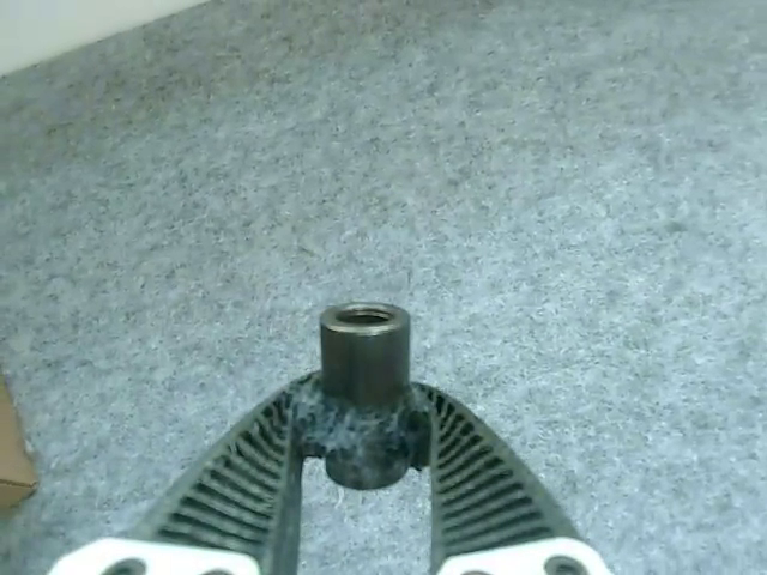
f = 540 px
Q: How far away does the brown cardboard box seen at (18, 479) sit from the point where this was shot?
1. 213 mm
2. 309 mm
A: 1
